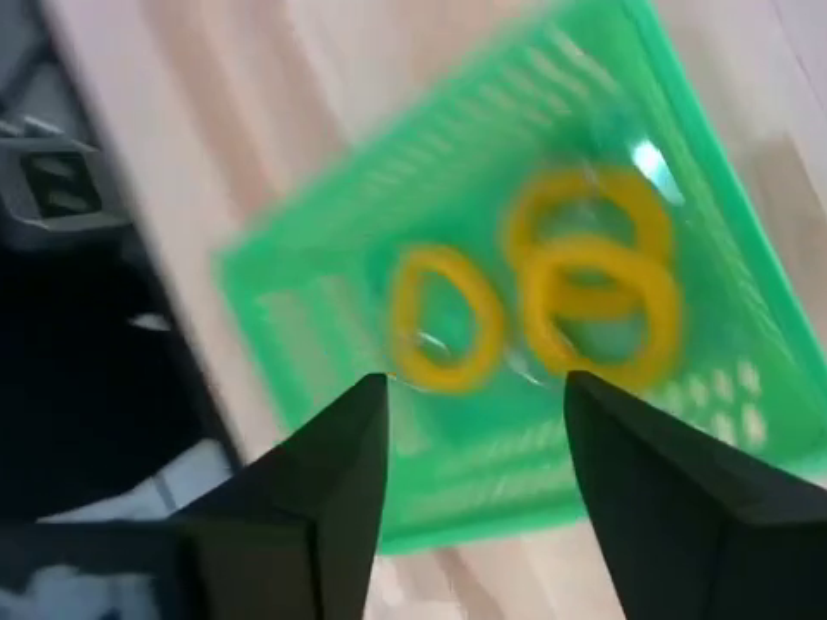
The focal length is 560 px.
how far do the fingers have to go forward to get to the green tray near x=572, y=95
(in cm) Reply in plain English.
Along where the gripper points, the separation between its tips and the green tray near x=572, y=95 is 7.3 centimetres.

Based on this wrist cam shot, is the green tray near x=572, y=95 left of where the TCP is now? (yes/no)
no

